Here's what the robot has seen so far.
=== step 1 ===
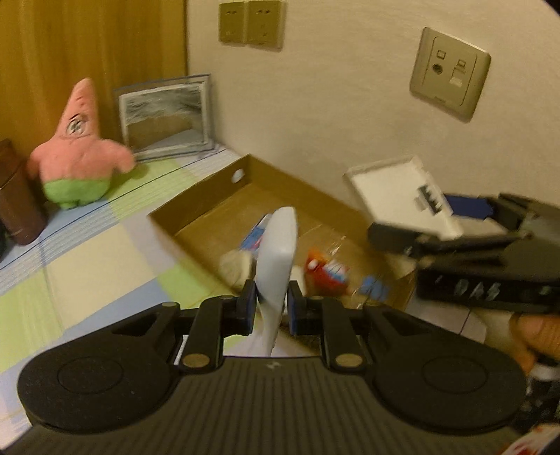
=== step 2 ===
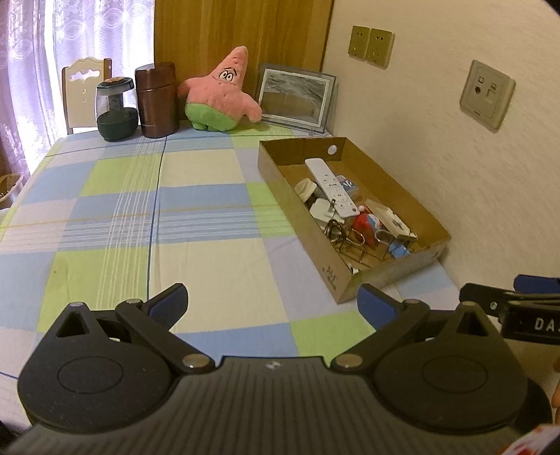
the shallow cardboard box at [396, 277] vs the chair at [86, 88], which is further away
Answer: chair
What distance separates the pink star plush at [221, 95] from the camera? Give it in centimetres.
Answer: 58.1
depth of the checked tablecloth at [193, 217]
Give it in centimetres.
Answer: 41.7
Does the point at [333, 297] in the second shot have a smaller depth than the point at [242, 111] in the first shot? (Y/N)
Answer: Y
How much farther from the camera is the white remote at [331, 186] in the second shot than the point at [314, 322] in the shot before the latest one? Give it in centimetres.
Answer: 33.9
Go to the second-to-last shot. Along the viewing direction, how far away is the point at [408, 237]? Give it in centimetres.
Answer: 13.6
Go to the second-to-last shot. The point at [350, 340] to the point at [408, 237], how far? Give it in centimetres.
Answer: 9.0
